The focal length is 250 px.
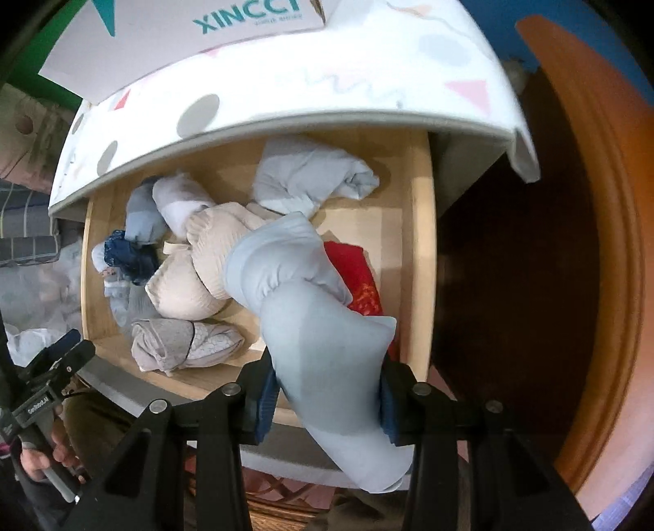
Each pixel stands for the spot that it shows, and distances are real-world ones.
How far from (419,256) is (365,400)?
108 mm

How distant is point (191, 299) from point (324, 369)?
161 millimetres

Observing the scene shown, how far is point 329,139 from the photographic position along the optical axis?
0.257 meters

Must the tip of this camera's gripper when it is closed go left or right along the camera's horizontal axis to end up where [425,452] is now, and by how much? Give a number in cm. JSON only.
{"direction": "right", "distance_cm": 2.4}

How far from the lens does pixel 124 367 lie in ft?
0.722

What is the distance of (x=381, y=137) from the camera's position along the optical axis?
247mm

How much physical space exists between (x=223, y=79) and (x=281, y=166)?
0.375 ft

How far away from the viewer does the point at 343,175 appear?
210 mm

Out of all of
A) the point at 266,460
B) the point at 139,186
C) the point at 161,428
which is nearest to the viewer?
the point at 161,428

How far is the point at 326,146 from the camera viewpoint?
0.211 meters

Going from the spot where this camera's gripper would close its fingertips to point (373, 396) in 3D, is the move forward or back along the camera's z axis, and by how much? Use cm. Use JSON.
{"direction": "back", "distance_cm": 3.7}

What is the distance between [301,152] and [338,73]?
11.5cm

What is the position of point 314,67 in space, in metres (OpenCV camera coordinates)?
(-0.006, -0.114, 0.102)

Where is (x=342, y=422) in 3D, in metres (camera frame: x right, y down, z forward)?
(0.007, 0.059, 0.090)

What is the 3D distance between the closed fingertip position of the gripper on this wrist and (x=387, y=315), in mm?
134

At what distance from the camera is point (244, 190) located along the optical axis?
264 mm

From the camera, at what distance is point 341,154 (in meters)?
0.208

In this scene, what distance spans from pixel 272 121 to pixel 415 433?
14.5 cm

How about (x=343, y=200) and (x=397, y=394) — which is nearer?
(x=397, y=394)

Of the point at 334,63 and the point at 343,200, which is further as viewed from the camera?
the point at 343,200

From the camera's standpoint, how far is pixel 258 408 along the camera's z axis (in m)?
0.071

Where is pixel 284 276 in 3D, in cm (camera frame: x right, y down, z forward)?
(-1.8, 0.0, 10.9)

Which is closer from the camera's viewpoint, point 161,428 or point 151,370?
point 161,428

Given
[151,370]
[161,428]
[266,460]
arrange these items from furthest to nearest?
[151,370] > [266,460] > [161,428]

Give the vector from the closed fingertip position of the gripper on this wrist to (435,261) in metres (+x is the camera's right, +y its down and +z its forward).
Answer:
(0.075, -0.047, 0.033)

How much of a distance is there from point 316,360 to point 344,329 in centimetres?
1.6

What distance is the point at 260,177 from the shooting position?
9.13 inches
